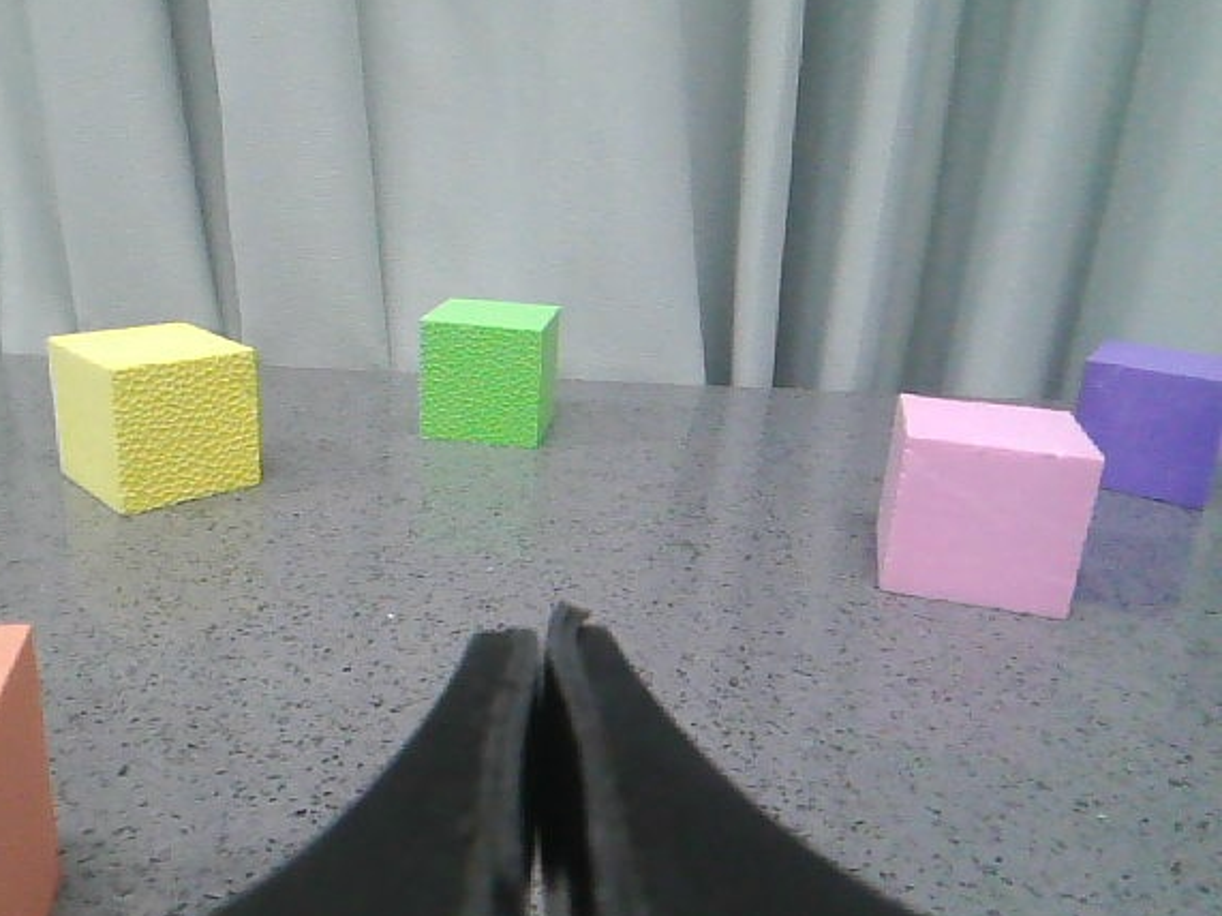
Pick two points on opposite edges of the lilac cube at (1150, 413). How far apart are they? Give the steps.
Physical size ≈ 7.2 cm
Opposite edges: (1138, 495), (1161, 347)
Apparent size = sqrt((1161 - 1138)^2 + (495 - 347)^2) = 150 px
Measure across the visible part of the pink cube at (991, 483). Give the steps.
Physical size ≈ 7.5 cm
Opposite edges: (973, 602), (1004, 405)
Apparent size = sqrt((1004 - 973)^2 + (602 - 405)^2) = 199 px
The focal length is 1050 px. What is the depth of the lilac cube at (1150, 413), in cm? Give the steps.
Depth = focal length * physical size / apparent size = 1050 * 7.2 / 150 = 50.4 cm
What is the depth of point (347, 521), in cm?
41.9
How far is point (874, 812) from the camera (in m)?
0.263
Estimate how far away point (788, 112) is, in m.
0.605
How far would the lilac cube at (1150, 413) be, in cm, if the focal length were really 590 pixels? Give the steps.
Depth = focal length * physical size / apparent size = 590 * 7.2 / 150 = 28.3 cm
